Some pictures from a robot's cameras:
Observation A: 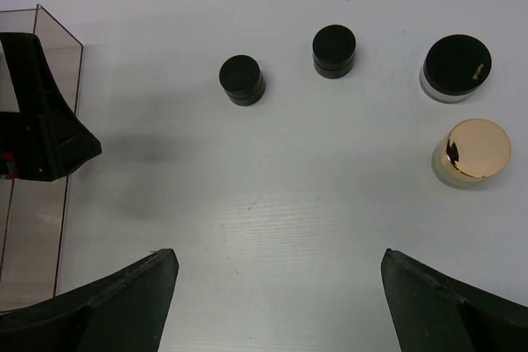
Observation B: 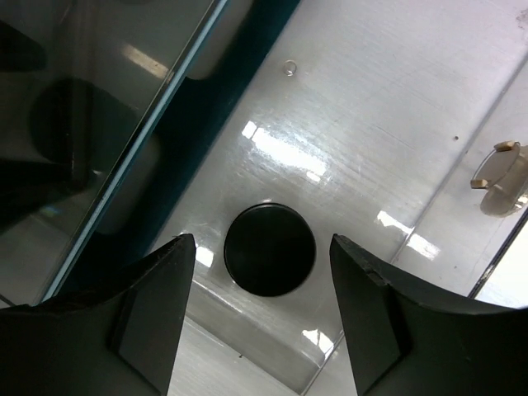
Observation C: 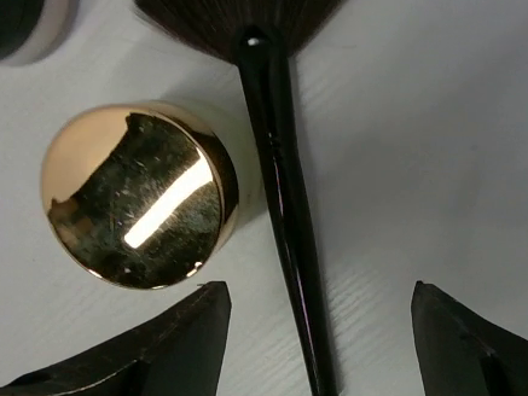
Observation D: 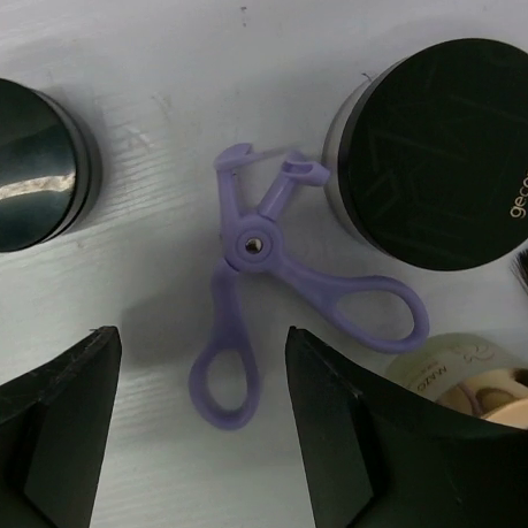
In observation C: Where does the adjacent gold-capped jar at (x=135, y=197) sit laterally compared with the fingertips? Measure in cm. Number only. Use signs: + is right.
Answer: -5.2
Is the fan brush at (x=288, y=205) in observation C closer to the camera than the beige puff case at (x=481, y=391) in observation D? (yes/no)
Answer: No.
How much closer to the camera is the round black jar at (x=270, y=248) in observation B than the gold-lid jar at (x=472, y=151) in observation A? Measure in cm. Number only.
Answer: 11.6
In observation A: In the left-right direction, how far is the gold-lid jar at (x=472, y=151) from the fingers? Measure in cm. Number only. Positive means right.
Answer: 17.3
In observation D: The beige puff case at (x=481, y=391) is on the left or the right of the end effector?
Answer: right
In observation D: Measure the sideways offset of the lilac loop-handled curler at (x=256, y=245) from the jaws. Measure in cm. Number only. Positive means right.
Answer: 1.8
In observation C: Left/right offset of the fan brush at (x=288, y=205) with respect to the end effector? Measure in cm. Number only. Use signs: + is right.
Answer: -1.1
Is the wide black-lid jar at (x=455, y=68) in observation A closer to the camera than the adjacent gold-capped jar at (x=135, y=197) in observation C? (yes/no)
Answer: No.
